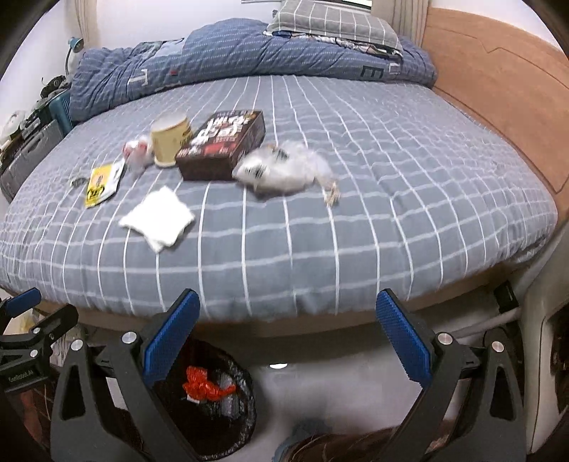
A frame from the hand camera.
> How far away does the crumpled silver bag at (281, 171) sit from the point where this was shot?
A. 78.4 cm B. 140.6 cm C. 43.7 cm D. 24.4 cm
D. 24.4 cm
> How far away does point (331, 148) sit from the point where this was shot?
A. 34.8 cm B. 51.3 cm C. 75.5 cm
A. 34.8 cm
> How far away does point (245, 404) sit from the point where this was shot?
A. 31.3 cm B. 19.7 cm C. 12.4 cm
A. 31.3 cm
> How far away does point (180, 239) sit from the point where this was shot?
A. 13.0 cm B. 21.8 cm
B. 21.8 cm
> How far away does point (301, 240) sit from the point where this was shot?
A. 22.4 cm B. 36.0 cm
A. 22.4 cm
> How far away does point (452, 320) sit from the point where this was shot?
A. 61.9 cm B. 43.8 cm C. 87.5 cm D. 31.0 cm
A. 61.9 cm
